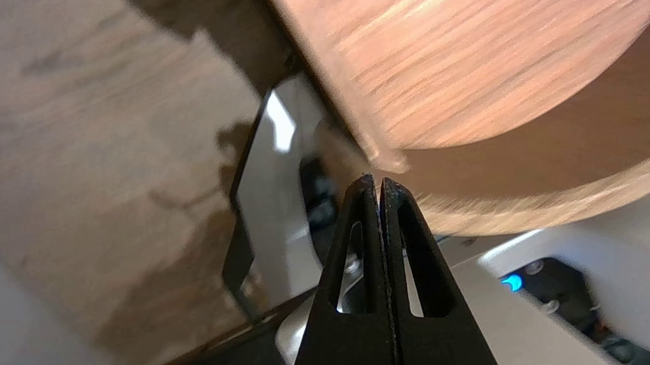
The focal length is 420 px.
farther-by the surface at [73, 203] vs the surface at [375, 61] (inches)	22
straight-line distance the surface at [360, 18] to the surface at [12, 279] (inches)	37
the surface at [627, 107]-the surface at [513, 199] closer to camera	surface at [513, 199]
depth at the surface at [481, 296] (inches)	9
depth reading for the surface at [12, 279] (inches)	34
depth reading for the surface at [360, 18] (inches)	10
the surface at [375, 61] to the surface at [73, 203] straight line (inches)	31
